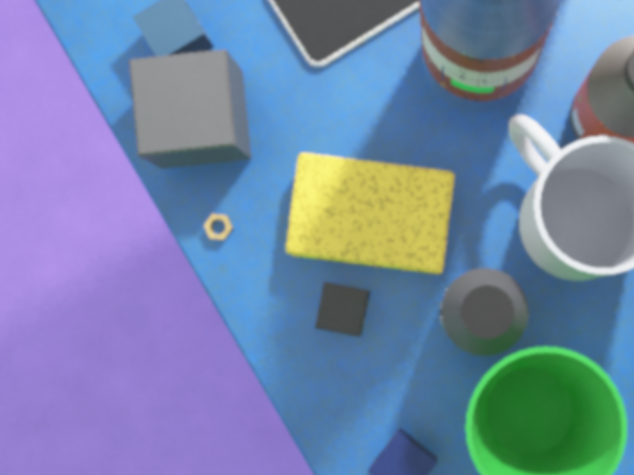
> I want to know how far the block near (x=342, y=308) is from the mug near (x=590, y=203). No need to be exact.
179 millimeters
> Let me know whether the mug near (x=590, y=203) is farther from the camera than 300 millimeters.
yes
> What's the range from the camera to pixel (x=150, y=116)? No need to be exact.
675 millimeters
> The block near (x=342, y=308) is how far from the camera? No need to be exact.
698 millimeters
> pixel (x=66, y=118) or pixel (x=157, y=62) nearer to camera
pixel (x=157, y=62)
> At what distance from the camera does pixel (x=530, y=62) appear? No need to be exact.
611 millimeters
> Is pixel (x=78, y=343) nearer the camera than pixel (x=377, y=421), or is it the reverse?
pixel (x=377, y=421)
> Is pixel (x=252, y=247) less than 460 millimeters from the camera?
no
